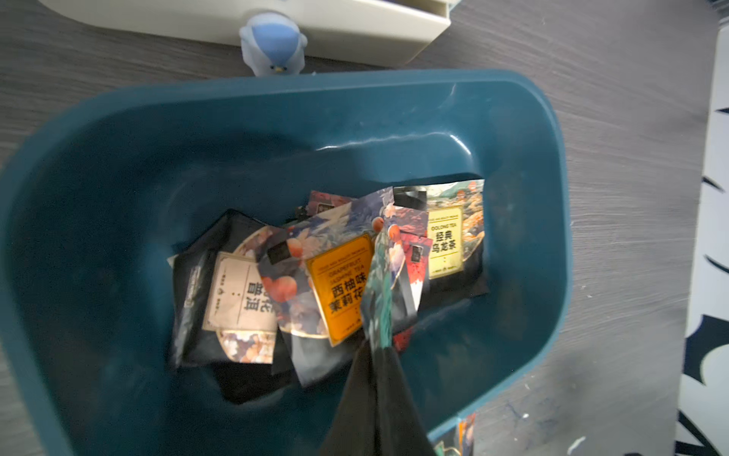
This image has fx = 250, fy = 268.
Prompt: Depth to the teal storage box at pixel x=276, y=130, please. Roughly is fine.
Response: around 12 cm

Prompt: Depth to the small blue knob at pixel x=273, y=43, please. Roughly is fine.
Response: around 11 cm

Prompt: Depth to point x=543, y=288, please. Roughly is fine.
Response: around 18 cm

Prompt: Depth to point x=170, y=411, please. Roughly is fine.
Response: around 12 cm

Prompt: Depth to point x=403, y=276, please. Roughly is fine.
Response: around 16 cm

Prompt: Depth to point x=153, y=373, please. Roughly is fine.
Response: around 12 cm

